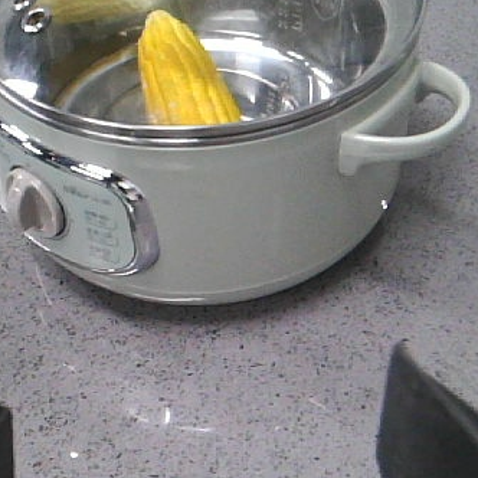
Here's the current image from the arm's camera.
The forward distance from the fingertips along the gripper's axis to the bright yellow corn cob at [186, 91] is 30.7 centimeters.
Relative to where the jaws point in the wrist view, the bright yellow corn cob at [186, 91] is 0.5 centimeters up.
